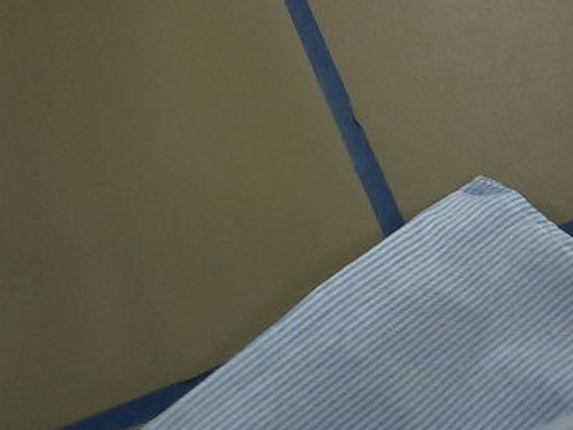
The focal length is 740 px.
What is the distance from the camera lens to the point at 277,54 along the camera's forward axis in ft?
1.096

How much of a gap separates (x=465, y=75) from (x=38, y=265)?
199 mm

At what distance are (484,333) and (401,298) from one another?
0.033 m

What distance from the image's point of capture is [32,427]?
30.6 centimetres

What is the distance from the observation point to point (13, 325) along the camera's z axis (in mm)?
323

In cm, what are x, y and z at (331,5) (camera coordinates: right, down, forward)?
(2.1, -9.7, 33.6)

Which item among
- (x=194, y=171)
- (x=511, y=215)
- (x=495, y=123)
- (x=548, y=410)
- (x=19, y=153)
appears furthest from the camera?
(x=19, y=153)

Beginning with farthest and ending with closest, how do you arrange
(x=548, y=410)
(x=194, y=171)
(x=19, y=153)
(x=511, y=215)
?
(x=19, y=153), (x=194, y=171), (x=511, y=215), (x=548, y=410)

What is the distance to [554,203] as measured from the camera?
0.282m

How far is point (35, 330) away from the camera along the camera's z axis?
12.58 inches

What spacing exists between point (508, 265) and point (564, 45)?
104 mm

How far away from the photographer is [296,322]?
274 millimetres

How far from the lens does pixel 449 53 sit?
31.3cm

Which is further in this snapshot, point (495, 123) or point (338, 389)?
point (495, 123)

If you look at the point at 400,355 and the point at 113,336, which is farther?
the point at 113,336

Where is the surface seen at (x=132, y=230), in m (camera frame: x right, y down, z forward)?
(-0.064, 0.006, 0.323)

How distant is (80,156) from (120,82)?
0.039 m

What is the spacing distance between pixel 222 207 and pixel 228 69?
0.067 metres

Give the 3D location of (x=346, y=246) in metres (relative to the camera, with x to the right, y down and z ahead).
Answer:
(0.024, 0.012, 0.296)

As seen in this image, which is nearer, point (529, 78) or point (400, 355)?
point (400, 355)

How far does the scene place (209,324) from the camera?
0.301 metres

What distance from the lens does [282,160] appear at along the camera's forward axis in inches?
12.44

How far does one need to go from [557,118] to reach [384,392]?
0.433 ft
